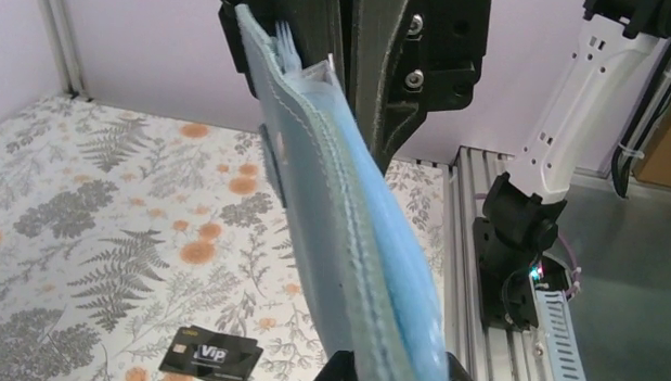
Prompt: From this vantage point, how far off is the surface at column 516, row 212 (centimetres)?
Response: I'd estimate 52 centimeters.

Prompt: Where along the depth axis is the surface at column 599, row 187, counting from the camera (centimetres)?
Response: It's roughly 82 centimeters from the lens.

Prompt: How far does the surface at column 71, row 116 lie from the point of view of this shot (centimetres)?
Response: I'd say 83 centimeters.

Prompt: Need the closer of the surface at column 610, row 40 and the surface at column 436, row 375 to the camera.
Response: Should be the surface at column 436, row 375.

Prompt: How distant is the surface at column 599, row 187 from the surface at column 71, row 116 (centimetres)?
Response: They're about 93 centimeters apart.

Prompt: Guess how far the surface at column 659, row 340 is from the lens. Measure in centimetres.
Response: I'd say 55 centimeters.

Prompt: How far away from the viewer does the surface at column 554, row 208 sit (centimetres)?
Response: About 51 centimeters from the camera.

